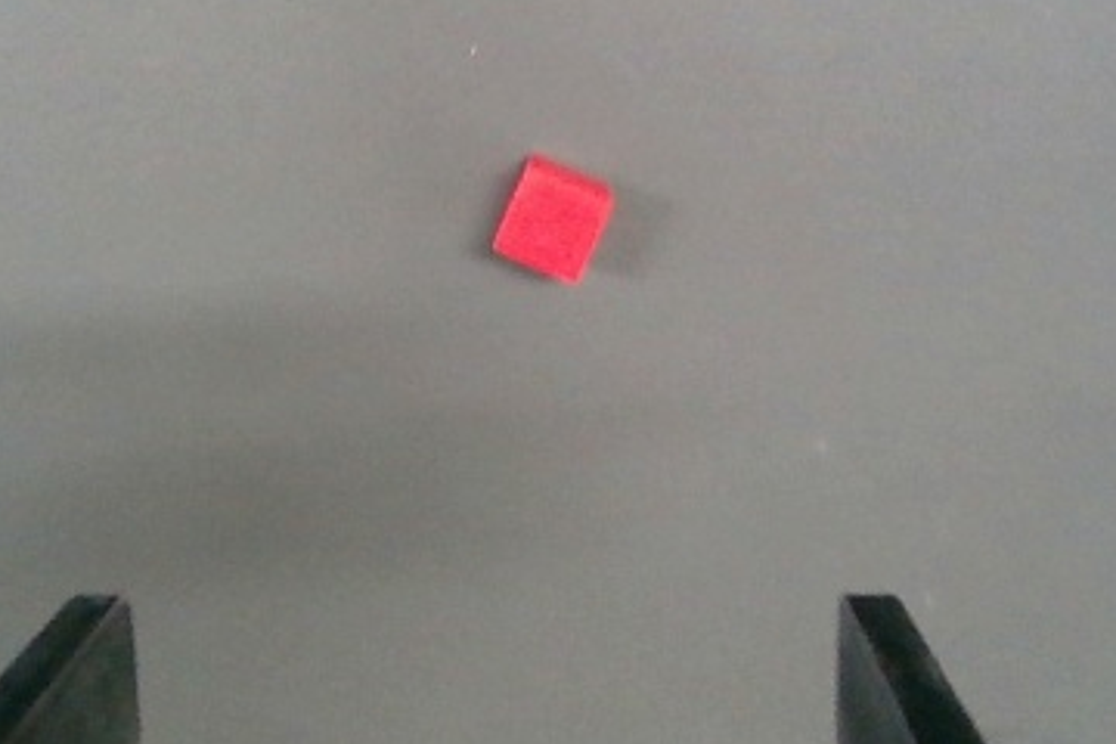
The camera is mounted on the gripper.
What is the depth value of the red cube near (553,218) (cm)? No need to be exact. 47 cm.
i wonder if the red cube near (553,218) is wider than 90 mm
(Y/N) N.
